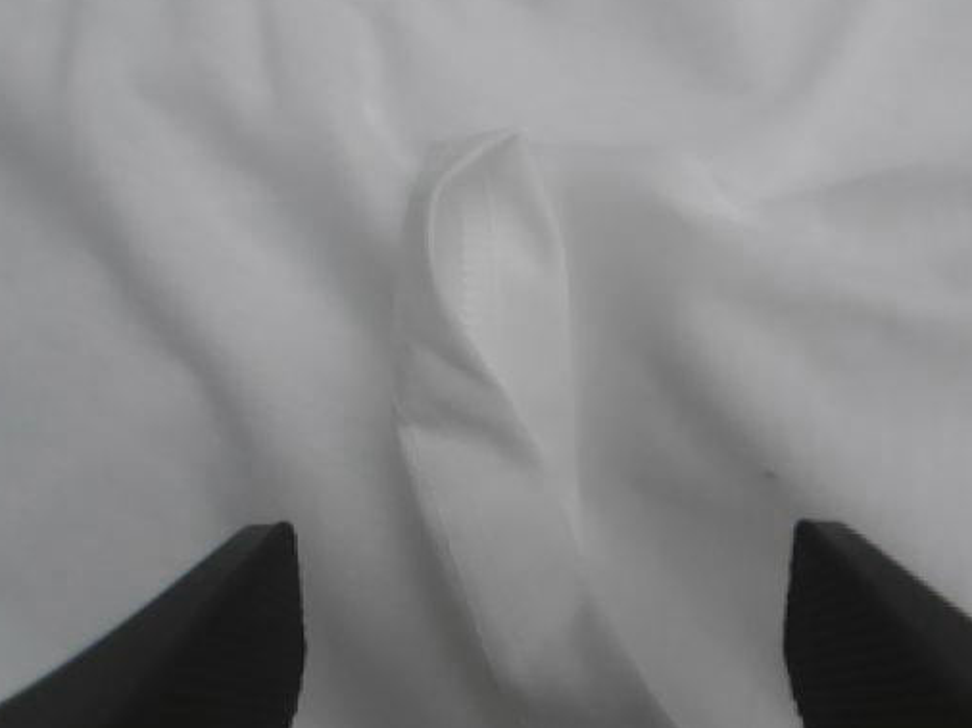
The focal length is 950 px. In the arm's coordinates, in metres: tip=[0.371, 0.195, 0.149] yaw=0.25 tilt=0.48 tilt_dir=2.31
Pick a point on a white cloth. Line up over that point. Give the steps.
White cloth: at (794, 256)
Going straight down, the gripper lands at: (607, 527)
Gap right in the picture ≈ 0.034 m
Gap up in the picture ≈ 0.051 m
Picture right, in the arm's axes = (cos(yaw), sin(yaw)) = (cos(0.25), sin(0.25)) = (0.969, 0.247)
Picture up, in the arm's axes = (-sin(yaw), cos(yaw)) = (-0.247, 0.969)
Move = gap right × picture right + gap up × picture up = 0.034 × (0.969, 0.247) + 0.051 × (-0.247, 0.969) = (0.020, 0.058) m
Target = tip + move = (0.371, 0.195) + (0.020, 0.058) = (0.391, 0.253) m
Distance to move = √(0.020² + 0.058²) = 0.061 m
Already lined up (within 0.02 m)? 0.061 ≥ 0.02, so no
